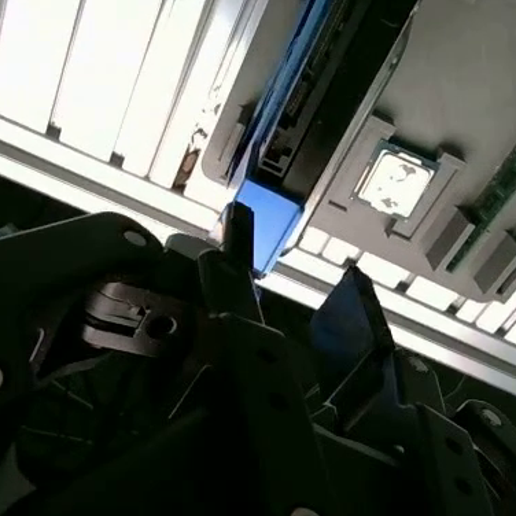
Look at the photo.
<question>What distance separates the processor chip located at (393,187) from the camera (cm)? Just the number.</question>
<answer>30.4</answer>
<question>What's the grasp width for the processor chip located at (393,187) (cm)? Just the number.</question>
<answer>3.4</answer>
